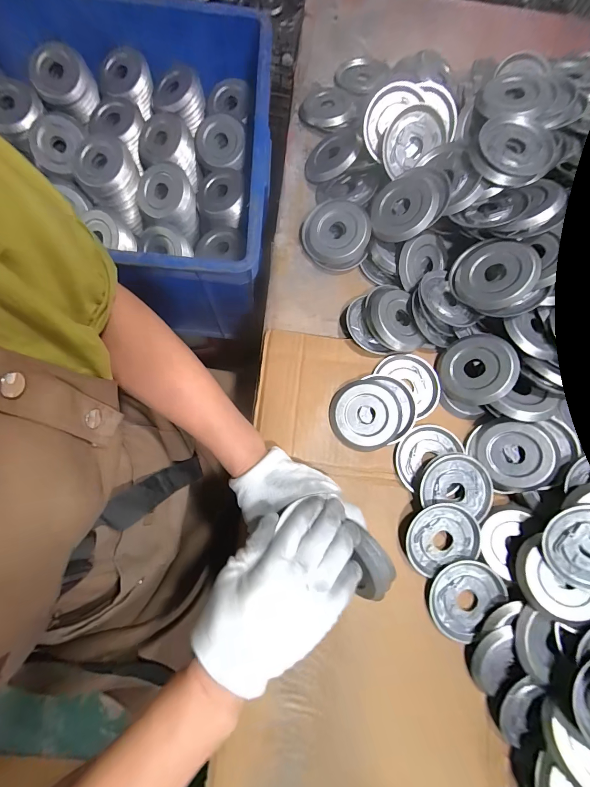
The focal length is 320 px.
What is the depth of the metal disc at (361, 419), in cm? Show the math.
Opposite edges: (329, 416), (402, 416)
True size ≈ 8.9 cm
Size in the image = 402 - 329 = 73 px
Depth = focal length * true size / size in the image = 320 * 8.9 / 73 = 39.0 cm
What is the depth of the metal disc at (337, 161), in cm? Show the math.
Opposite edges: (307, 181), (356, 133)
True size ≈ 9.7 cm
Size in the image = sqrt((356 - 307)^2 + (181 - 133)^2) = 69 px
Depth = focal length * true size / size in the image = 320 * 9.7 / 69 = 45.0 cm
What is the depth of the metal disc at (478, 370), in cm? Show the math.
Opposite edges: (437, 370), (520, 370)
True size ≈ 9.9 cm
Size in the image = 520 - 437 = 83 px
Depth = focal length * true size / size in the image = 320 * 9.9 / 83 = 38.2 cm
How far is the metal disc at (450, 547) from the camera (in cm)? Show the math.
Opposite edges: (404, 539), (480, 539)
True size ≈ 8.7 cm
Size in the image = 480 - 404 = 76 px
Depth = focal length * true size / size in the image = 320 * 8.7 / 76 = 36.6 cm
